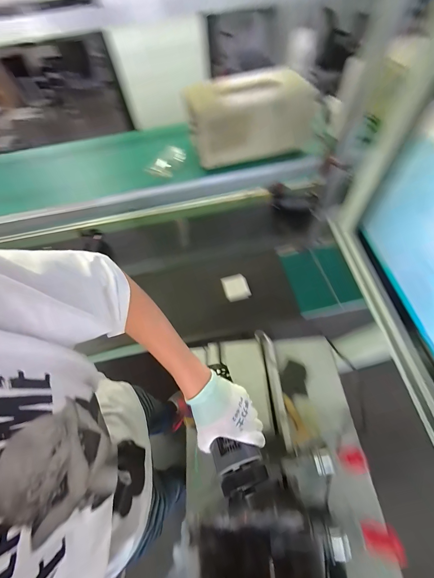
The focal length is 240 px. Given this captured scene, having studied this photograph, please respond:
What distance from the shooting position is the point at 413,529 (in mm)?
1228

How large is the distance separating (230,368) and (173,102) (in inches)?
65.86

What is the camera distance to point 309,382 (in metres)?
0.722

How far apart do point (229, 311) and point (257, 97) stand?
0.696 m

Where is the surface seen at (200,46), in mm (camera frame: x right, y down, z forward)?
(-81, -1232, 1226)

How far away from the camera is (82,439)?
30.2cm

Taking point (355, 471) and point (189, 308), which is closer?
point (355, 471)

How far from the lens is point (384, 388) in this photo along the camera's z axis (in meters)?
0.751

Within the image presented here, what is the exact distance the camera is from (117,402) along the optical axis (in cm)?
52.8

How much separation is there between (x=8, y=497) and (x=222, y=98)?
874mm

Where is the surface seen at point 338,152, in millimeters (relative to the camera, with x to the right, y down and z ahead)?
(374, -420, 743)

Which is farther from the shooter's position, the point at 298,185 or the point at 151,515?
the point at 298,185

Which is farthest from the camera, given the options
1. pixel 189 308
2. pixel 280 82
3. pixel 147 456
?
pixel 189 308

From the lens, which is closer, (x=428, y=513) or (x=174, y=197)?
(x=174, y=197)

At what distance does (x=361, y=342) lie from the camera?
75.5cm

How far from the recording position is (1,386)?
205 millimetres

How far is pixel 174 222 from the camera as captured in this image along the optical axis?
4.265 feet

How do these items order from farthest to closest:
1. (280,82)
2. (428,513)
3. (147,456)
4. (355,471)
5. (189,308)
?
1. (428,513)
2. (189,308)
3. (280,82)
4. (147,456)
5. (355,471)

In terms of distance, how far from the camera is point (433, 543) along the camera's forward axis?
1.164m

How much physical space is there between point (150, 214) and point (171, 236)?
15.5 cm

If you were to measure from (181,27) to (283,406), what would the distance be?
160.7 centimetres

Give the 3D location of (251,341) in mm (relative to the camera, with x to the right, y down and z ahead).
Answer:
(116, 177, 810)

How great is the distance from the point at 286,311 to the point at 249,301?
151 mm
